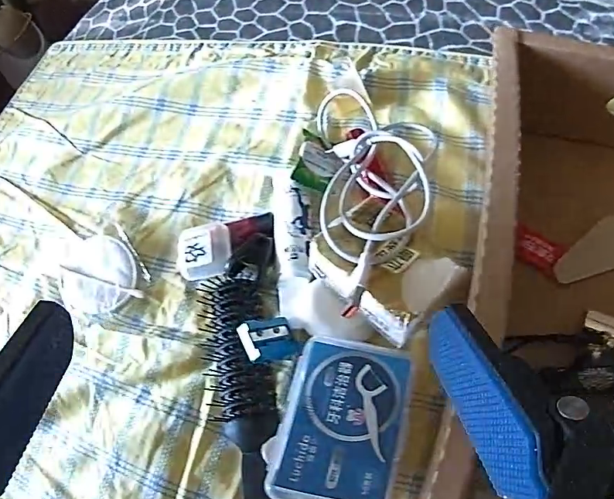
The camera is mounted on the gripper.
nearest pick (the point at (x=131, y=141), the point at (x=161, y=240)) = point at (x=161, y=240)
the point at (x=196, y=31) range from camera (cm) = 44
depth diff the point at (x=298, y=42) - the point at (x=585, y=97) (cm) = 13
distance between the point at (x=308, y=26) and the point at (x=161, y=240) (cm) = 25
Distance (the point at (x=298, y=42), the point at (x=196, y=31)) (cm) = 12
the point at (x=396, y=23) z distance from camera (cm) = 41
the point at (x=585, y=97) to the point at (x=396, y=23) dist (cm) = 21
